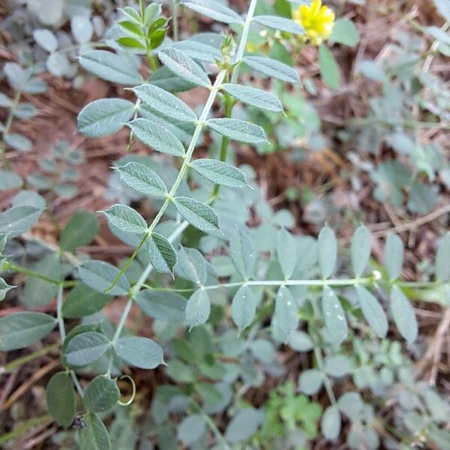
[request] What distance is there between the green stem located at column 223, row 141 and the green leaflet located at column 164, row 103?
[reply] Best guess: 3cm.
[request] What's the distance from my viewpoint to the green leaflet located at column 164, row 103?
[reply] About 18cm from the camera.
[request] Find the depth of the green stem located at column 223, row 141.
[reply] 20cm from the camera.
